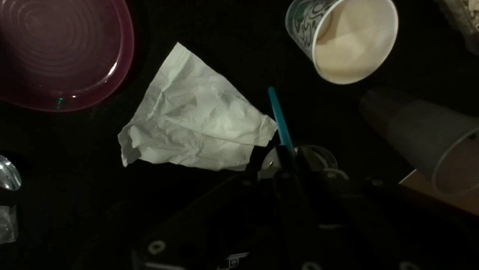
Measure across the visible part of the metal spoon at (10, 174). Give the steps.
Physical size ≈ 3.8 cm
Endpoints: (10, 161), (10, 190)
Size in pixels = 190 − 161 = 29 px
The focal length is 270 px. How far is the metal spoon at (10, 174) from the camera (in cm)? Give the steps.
Distance from the camera = focal length × physical size / size in pixels = 270 × 3.8 / 29 = 35.4 cm
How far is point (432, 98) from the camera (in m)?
0.467
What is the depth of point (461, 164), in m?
0.351
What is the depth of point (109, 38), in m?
0.312
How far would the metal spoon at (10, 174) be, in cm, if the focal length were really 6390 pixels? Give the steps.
Distance from the camera = focal length × physical size / size in pixels = 6390 × 3.8 / 29 = 837.3 cm
